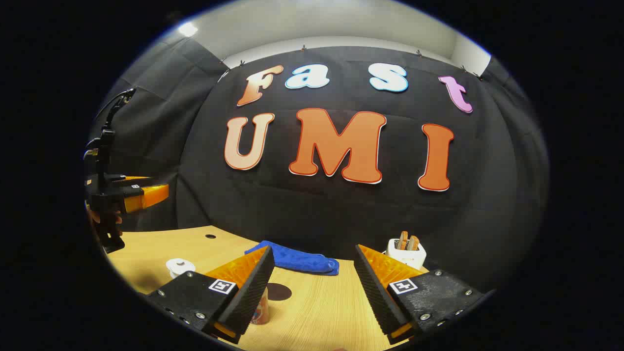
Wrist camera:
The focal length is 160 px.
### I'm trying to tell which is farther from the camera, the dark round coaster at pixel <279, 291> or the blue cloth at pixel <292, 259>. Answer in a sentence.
It's the blue cloth.

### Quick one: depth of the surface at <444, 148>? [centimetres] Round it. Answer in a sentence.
It's about 40 centimeters away.

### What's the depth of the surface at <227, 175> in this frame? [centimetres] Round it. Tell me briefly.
Roughly 59 centimeters from the viewpoint.

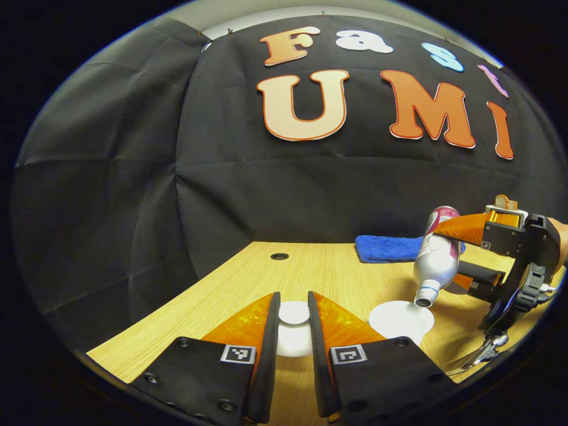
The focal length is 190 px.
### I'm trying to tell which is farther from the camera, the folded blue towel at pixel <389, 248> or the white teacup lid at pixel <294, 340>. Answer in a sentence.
It's the folded blue towel.

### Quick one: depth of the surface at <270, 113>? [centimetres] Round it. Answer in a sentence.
It's about 57 centimeters away.

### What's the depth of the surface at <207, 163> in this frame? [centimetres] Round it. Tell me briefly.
Roughly 62 centimeters from the viewpoint.

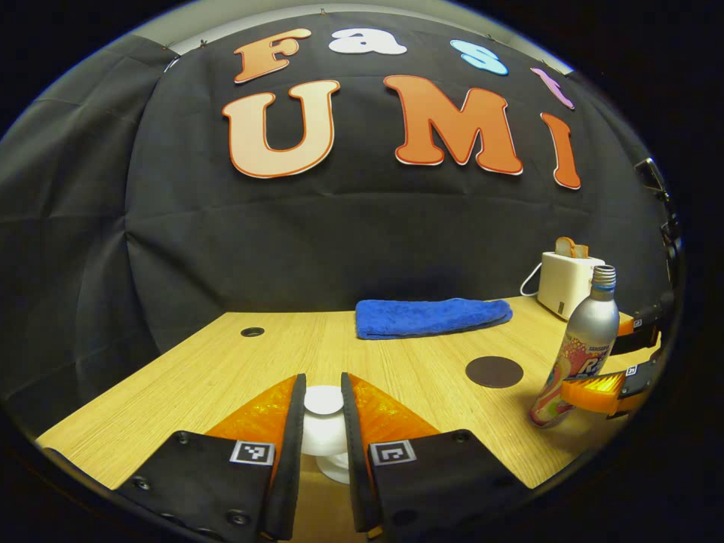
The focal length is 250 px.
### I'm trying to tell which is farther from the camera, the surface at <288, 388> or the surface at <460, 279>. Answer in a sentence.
It's the surface at <460, 279>.

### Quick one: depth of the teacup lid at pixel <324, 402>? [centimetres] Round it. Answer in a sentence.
It's about 11 centimeters away.

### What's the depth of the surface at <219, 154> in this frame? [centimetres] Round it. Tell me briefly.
Roughly 48 centimeters from the viewpoint.

